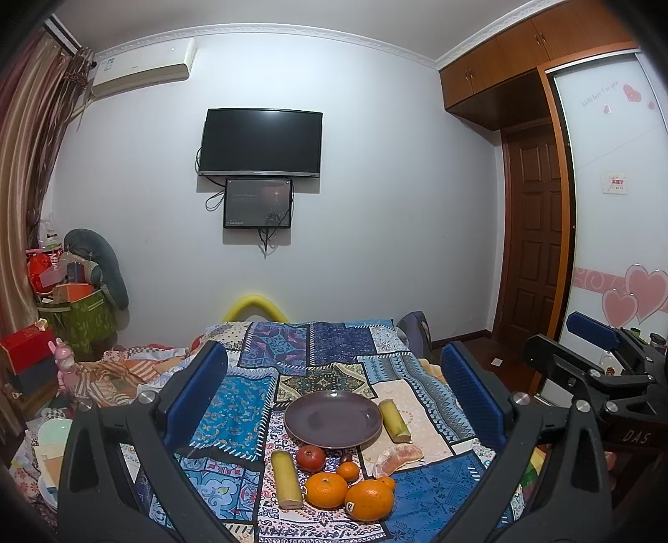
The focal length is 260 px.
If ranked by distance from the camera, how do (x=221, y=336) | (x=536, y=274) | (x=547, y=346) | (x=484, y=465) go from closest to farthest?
(x=547, y=346) < (x=484, y=465) < (x=221, y=336) < (x=536, y=274)

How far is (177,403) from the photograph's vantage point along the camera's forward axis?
68mm

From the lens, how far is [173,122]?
1206 mm

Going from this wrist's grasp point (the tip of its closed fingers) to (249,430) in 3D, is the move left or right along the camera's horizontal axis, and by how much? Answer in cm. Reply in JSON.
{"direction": "left", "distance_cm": 16.3}

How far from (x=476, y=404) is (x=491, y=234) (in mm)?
2413

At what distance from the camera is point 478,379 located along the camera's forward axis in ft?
0.272

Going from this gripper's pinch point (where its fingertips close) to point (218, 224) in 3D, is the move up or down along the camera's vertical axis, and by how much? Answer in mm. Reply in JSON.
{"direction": "up", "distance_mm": 300}

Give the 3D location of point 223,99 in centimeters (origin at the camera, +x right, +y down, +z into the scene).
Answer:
(-71.4, -109.2, 127.6)

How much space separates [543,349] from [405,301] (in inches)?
71.08

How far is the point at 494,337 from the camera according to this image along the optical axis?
2070 mm

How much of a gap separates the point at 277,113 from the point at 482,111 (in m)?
1.633

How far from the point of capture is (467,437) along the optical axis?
0.376 meters

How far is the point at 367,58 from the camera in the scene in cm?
147.8

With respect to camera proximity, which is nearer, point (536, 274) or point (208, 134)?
point (208, 134)

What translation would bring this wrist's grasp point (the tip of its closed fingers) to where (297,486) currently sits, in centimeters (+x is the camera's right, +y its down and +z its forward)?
(-5.4, 27.8, 13.7)

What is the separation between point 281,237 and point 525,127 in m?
2.265

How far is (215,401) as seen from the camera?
0.446 m

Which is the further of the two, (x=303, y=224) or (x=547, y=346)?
(x=303, y=224)

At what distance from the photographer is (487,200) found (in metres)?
1.964

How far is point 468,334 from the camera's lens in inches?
83.65

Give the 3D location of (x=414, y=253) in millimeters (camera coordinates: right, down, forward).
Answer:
(577, -114, 1805)

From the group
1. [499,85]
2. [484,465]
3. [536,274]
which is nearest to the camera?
[484,465]

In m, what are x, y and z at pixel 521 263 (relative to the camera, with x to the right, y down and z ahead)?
(1.607, -0.049, 1.793)

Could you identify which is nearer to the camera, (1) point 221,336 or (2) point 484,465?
(2) point 484,465

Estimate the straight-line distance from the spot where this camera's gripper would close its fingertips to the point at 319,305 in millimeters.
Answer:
1543

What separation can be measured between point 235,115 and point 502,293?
2543mm

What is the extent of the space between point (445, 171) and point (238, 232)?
1.587 metres
